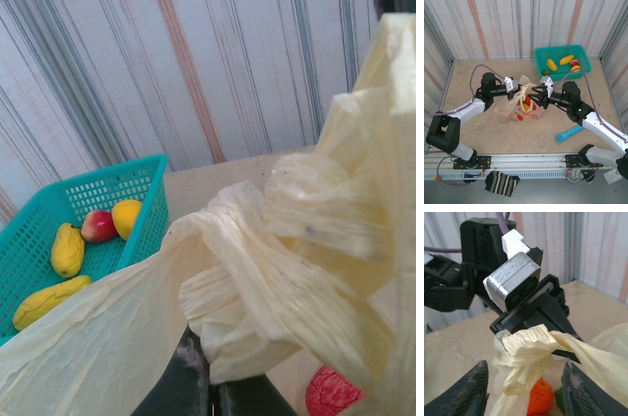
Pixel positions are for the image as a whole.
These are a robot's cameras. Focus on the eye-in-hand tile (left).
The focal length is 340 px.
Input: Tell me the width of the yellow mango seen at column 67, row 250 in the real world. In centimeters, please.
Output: I'd estimate 5.2 cm.
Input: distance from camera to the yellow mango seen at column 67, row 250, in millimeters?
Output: Estimated at 538 mm.
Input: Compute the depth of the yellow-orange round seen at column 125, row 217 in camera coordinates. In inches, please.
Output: The camera is 21.1 in from the yellow-orange round seen at column 125, row 217.
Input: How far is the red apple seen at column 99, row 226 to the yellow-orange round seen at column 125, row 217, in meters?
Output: It comes to 0.069 m.
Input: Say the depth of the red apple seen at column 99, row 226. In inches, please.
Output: Estimated at 22.6 in.
